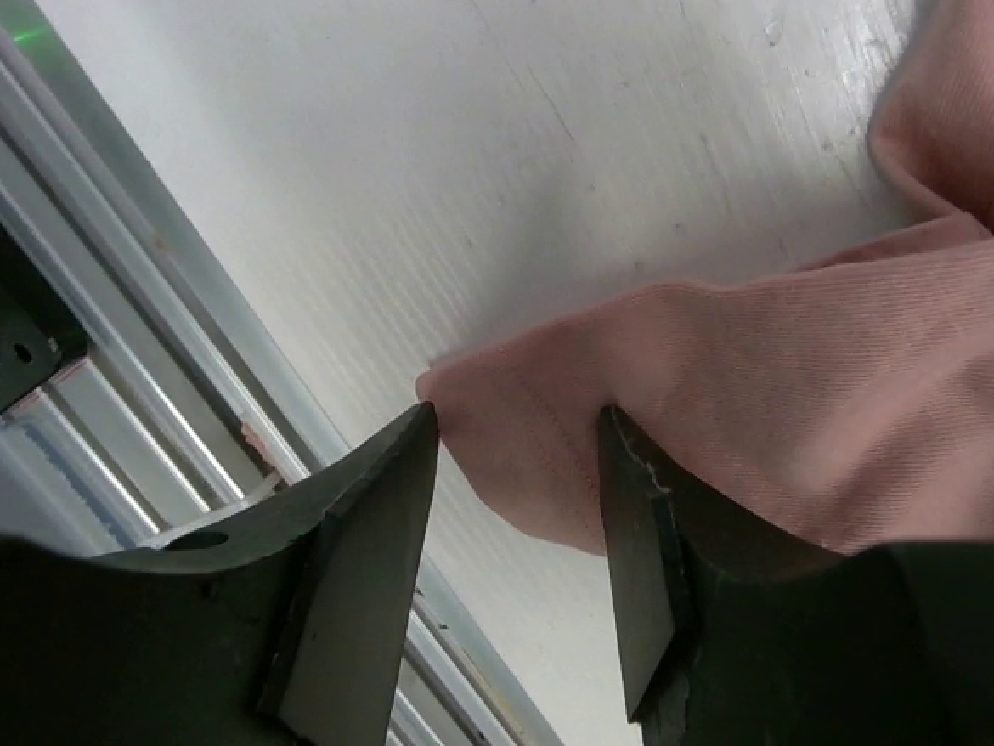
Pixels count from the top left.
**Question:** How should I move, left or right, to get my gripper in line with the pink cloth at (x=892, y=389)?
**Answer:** Right.

